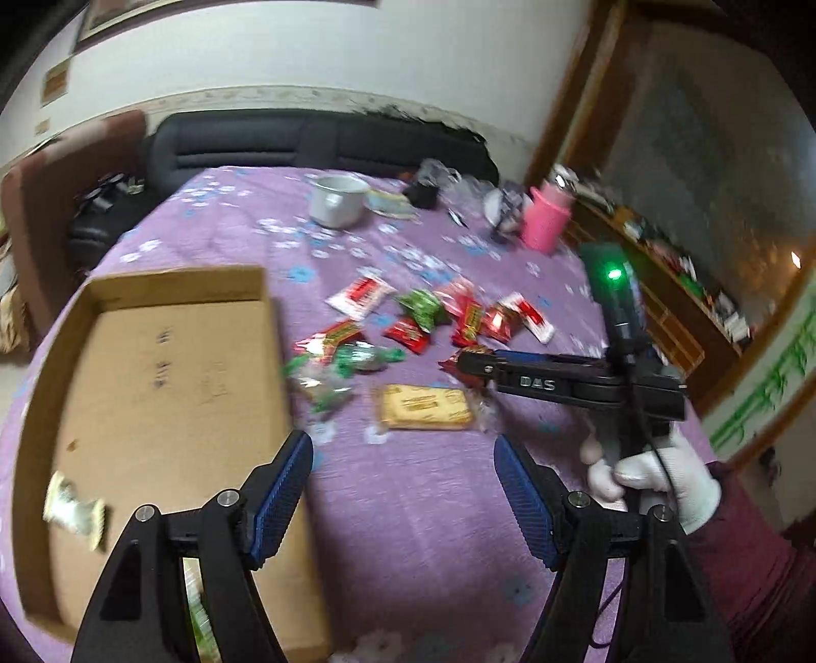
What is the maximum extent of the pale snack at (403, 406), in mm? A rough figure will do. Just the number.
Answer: 75
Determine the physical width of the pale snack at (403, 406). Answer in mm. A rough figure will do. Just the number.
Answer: 35
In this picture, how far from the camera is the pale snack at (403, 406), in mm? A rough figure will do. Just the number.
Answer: 234
